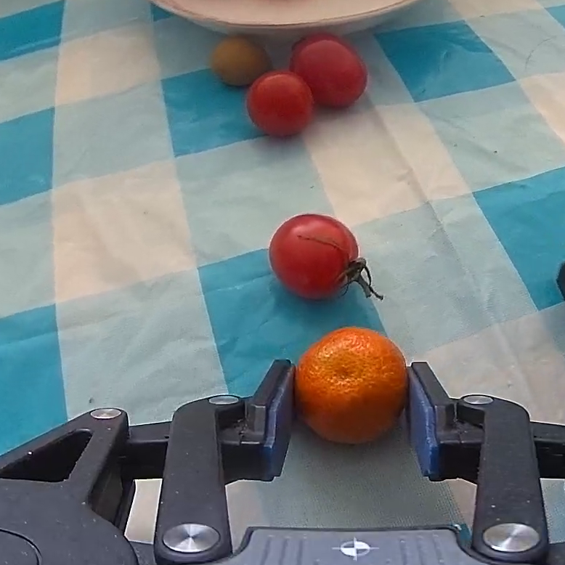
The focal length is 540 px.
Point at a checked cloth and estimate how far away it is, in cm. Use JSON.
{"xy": [15, 166], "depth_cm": 21.1}
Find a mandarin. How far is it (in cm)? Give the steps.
Location: (350, 383)
Opposite edges: (351, 327), (351, 444)
Apparent size = 444 - 327 = 117 px
True size ≈ 3.2 cm
Distance = focal length * true size / apparent size = 540 * 3.2 / 117 = 14.8 cm
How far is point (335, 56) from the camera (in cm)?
22.4
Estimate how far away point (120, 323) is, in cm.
17.7
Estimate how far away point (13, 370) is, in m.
0.162
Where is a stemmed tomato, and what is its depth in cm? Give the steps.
Location: (313, 253)
Opposite edges: (269, 259), (360, 255)
Apparent size = sqrt((360 - 269)^2 + (259 - 255)^2) = 91 px
True size ≈ 3.0 cm
Distance = focal length * true size / apparent size = 540 * 3.0 / 91 = 17.8 cm
